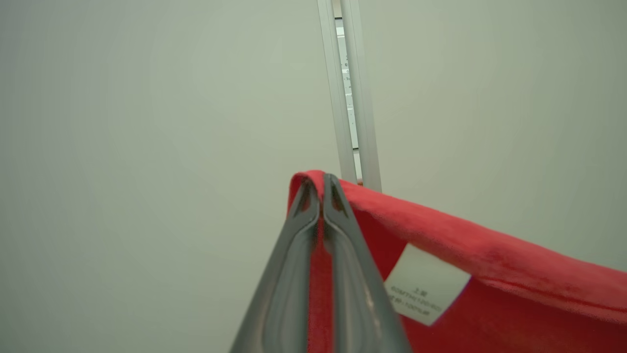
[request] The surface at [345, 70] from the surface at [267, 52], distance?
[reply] That's roughly 15.1cm.
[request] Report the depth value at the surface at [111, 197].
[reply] I'd say 43.9cm.
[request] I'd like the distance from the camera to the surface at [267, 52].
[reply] The depth is 44.5cm.
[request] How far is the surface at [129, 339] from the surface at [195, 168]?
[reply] It comes to 36.4cm.
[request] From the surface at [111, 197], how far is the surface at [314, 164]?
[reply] ~39.2cm
